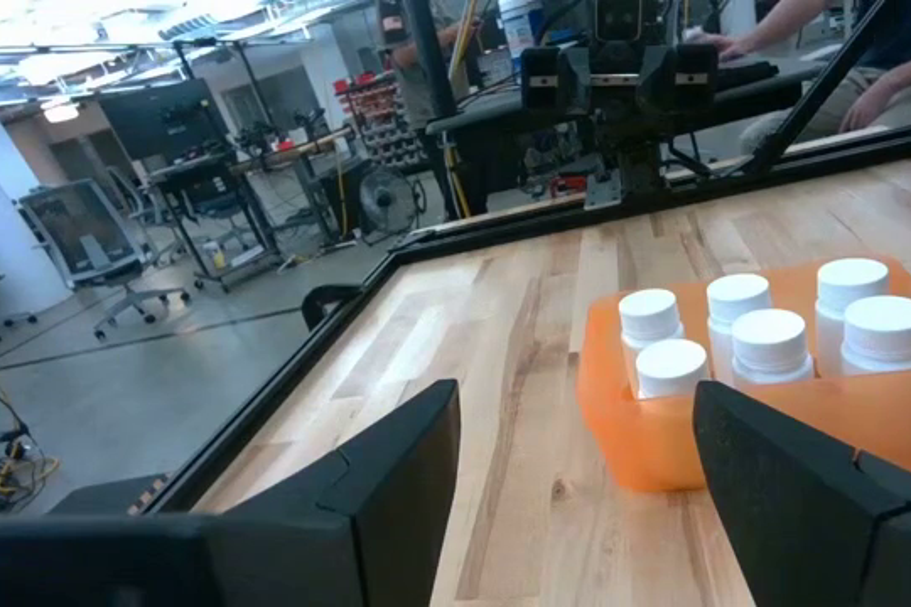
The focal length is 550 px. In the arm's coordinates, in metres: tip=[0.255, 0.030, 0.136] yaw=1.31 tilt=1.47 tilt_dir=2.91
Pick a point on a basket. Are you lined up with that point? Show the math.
Basket: pixel (905, 413)
Going straight down, the gripper lands: below the picture
Gap right in the picture ≈ 0.129 m
Gap up in the picture ≈ 0.105 m
Picture right, in the arm's axes = (cos(yaw), sin(yaw)) = (cos(1.31), sin(1.31)) = (0.258, 0.966)
Picture up, in the arm's axes = (-sin(yaw), cos(yaw)) = (-0.966, 0.258)
Move = gap right × picture right + gap up × picture up = 0.129 × (0.258, 0.966) + 0.105 × (-0.966, 0.258) = (-0.068, 0.152) m
Goal = tip + move = (0.255, 0.030) + (-0.068, 0.152) = (0.187, 0.182) m
Length of the move = √((-0.068)² + 0.152²) = 0.167 m
Lined up (within 0.02 m)? 0.167 ≥ 0.02, so no
